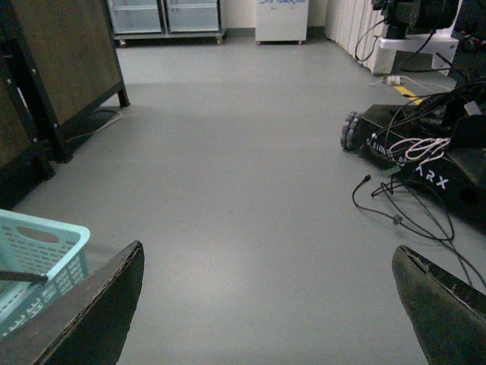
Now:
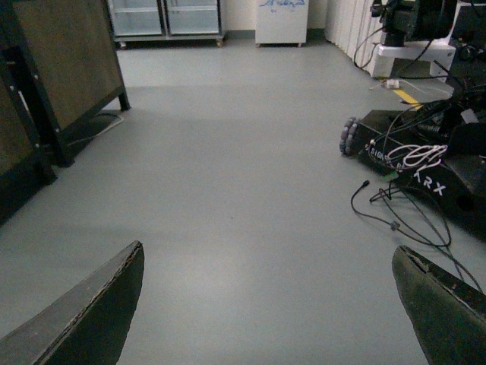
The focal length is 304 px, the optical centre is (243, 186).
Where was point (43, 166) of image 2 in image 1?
[41, 161]
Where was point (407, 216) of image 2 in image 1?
[409, 210]
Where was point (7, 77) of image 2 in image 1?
[5, 70]
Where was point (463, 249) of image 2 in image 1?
[467, 243]
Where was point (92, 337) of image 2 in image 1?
on the gripper
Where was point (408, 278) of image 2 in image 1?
on the gripper
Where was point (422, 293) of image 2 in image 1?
on the gripper
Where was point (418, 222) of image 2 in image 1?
[420, 217]
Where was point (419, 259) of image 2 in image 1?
on the gripper
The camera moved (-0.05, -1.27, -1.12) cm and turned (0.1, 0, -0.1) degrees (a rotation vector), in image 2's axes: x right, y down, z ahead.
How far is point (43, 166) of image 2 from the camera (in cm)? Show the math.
Match in image 1: (41, 161)
Lens distortion: small
With the camera's turn undone = (41, 161) rotated by (-0.1, 0, 0.1) degrees = (41, 161)
Shift in y = 161 - 166 = -5 px, too small to triangulate
Estimated depth ≈ 109.6 cm
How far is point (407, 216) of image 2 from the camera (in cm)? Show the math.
Match in image 1: (409, 210)
Lens distortion: small
With the camera's turn undone = (409, 210) rotated by (-0.1, 0, 0.1) degrees = (409, 211)
Shift in y = 211 - 216 = -5 px, too small to triangulate
Estimated depth ≈ 90.7 cm
